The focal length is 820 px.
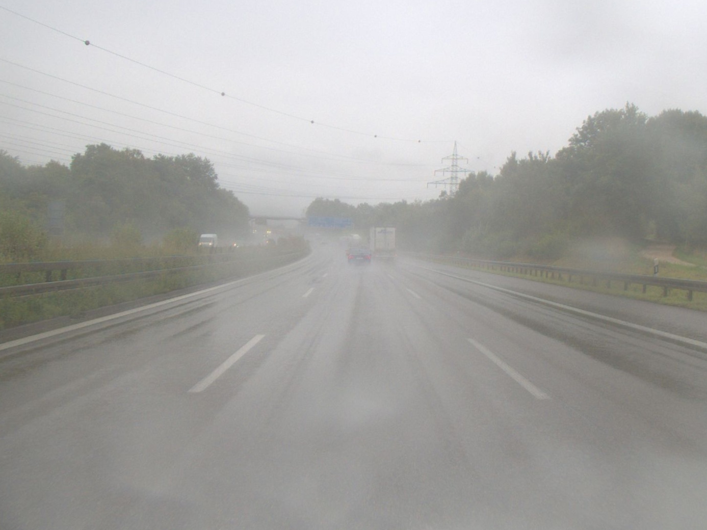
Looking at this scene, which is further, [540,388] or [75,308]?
[75,308]

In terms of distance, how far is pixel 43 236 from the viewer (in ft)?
72.6

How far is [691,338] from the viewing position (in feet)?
48.4

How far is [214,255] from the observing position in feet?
129

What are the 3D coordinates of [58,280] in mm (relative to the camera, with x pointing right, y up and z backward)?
(-6908, -329, -19615)

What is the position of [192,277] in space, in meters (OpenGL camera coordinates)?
(-6.10, -0.46, -31.57)

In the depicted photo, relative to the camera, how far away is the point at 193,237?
42.5 metres

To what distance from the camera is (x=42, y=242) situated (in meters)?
22.0

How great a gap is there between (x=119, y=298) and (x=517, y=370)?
1363cm

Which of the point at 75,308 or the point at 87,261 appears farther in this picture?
the point at 87,261

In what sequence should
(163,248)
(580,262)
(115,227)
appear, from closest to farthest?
(115,227) < (163,248) < (580,262)

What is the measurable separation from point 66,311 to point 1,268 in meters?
2.24

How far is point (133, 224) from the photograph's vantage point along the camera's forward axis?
3200 cm

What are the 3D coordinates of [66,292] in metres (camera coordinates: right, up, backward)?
(-6.23, -0.56, -18.15)

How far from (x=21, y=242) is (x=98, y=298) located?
8.68 feet

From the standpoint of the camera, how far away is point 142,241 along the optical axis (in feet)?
105

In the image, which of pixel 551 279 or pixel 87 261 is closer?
pixel 87 261

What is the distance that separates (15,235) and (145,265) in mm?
5609

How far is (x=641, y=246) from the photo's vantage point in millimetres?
27050

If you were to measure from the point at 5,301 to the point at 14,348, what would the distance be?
2.56 m

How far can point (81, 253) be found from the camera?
2428 centimetres

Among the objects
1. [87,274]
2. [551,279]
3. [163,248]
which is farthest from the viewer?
[551,279]

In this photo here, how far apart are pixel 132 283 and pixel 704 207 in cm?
5606
